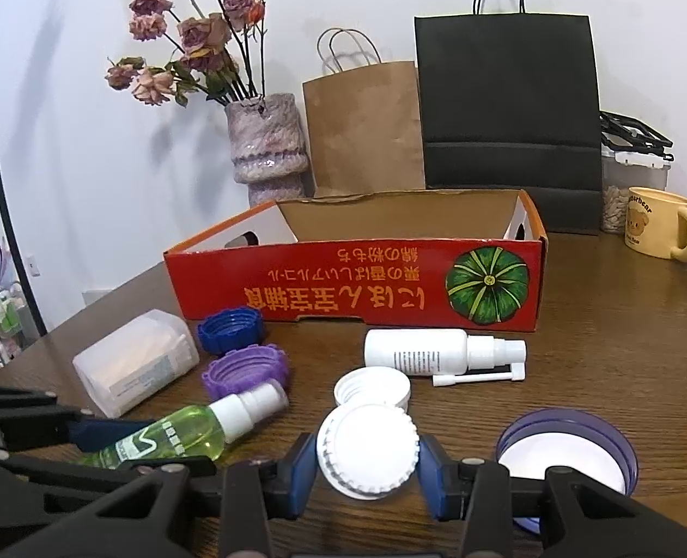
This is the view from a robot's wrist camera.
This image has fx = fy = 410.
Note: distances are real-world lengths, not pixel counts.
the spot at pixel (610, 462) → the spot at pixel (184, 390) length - 271 millimeters
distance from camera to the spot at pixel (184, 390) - 267 millimeters
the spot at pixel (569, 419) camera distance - 168 millimeters
